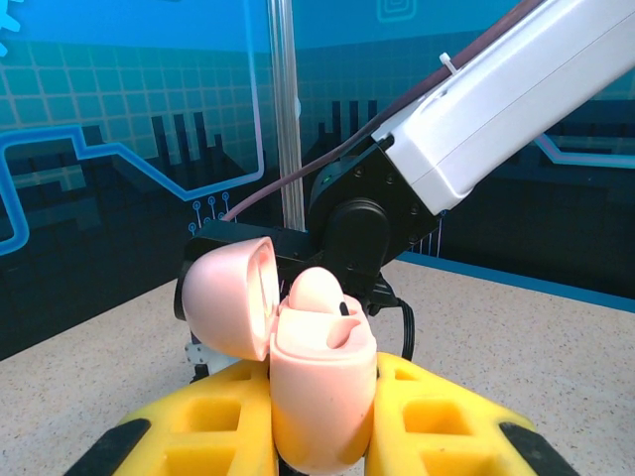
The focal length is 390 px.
As the crow flies, the lid located at [230, 297] to the pink charging case located at [322, 397] is 2 centimetres.
Point [246, 181] and the lid located at [230, 297] differ in depth, and the closer of them is the lid located at [230, 297].
In this image, the depth of point [493, 254] is roughly 72 centimetres.
As far as I can tell, point [611, 323] is 54 centimetres from the camera.
Of point [620, 130] and the pink charging case located at [322, 397], the one with the larger depth is point [620, 130].
